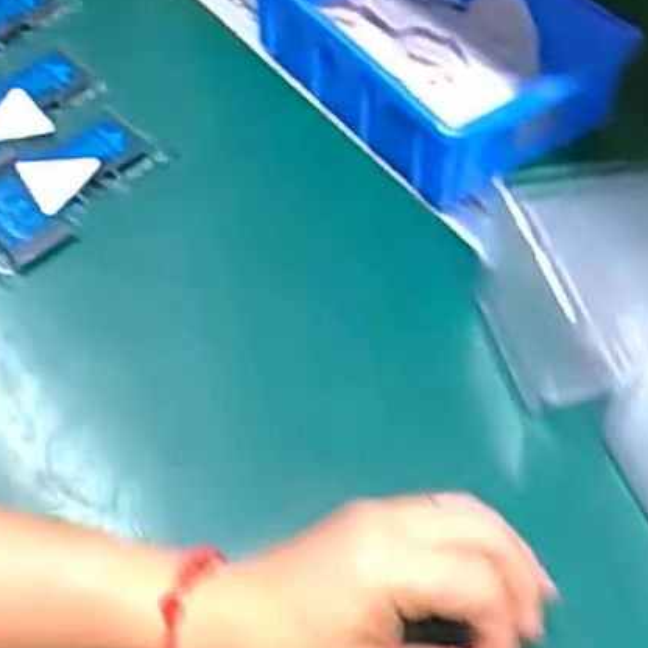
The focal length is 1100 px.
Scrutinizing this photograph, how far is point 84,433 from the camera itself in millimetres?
608

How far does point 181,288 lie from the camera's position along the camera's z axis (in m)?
0.608

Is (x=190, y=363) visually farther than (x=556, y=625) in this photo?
Yes

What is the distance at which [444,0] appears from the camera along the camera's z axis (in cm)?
68.3

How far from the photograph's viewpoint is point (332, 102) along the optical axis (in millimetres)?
632

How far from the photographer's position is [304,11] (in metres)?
0.616

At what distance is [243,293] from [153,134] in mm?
114

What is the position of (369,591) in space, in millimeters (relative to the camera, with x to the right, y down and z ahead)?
(16, 94, 389)

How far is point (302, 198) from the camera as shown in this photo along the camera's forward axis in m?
0.621

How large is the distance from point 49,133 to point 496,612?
0.400 metres

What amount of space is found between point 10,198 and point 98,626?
0.293m

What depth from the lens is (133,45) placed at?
0.699m

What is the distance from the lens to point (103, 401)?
0.609 metres

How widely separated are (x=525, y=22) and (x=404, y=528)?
362mm

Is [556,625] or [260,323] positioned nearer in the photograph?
[556,625]

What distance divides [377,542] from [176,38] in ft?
1.348

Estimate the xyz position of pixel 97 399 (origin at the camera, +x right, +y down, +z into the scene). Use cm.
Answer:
(-12.8, 4.3, 60.9)

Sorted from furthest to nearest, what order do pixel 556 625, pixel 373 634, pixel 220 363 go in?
pixel 220 363
pixel 556 625
pixel 373 634

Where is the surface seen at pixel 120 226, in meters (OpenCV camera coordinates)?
(-0.114, -0.055, 0.608)

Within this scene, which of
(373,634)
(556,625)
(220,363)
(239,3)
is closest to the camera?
(373,634)

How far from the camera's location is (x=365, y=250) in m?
0.609

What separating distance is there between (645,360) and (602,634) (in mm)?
118

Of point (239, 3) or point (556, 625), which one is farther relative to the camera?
point (239, 3)
